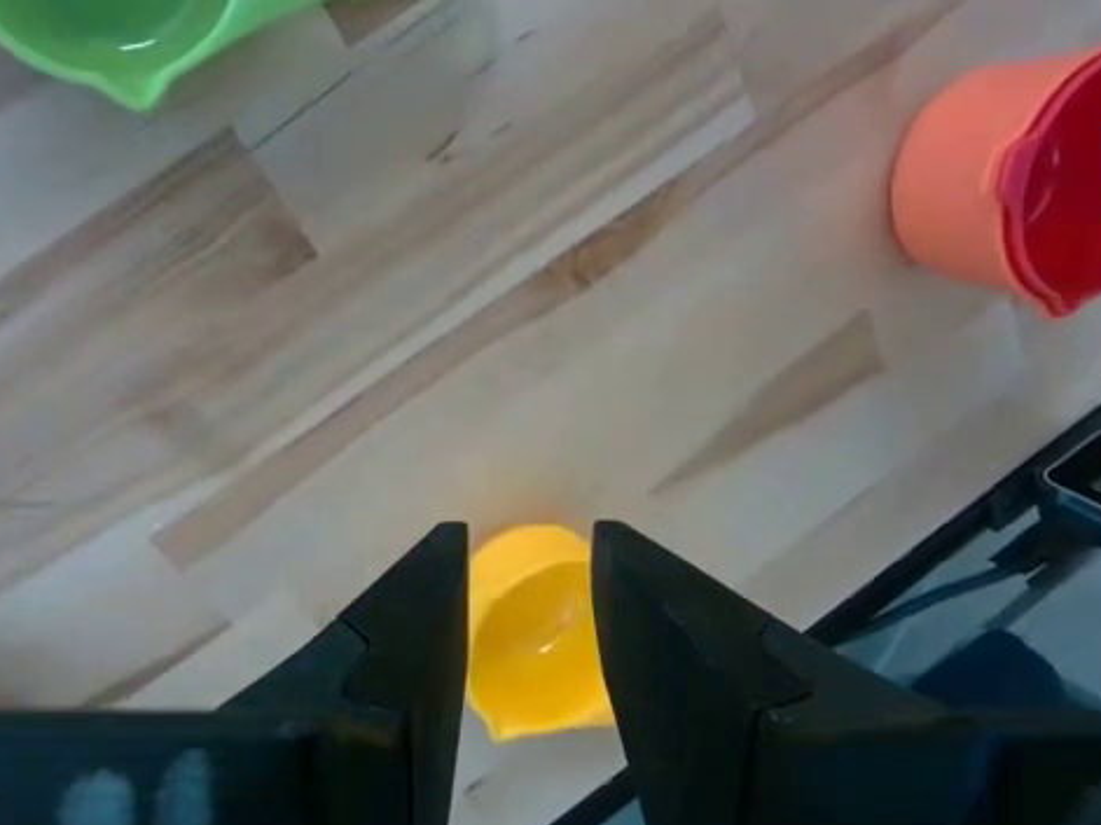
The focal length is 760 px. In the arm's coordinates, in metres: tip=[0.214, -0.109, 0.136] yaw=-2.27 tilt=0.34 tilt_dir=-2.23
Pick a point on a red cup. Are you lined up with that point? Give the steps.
Red cup: pixel (1083, 150)
Spot straight below the gripper: (343, 342)
Offset right in the image ≈ 0.233 m
Offset up in the image ≈ 0.057 m
Image right, in the arm's axes = (cos(yaw), sin(yaw)) = (cos(-2.27), sin(-2.27)) = (-0.644, -0.765)
Image up, in the arm's axes = (-sin(yaw), cos(yaw)) = (0.765, -0.644)
Move = offset right · image right + offset up · image up = 0.233 · (-0.644, -0.765) + 0.057 · (0.765, -0.644) = (-0.106, -0.215) m
Goal = tip + move = (0.214, -0.109) + (-0.106, -0.215) = (0.108, -0.324) m
Length of the move = √((-0.106)² + (-0.215)²) = 0.240 m
Lined up (within 0.02 m)? 0.240 ≥ 0.02, so no
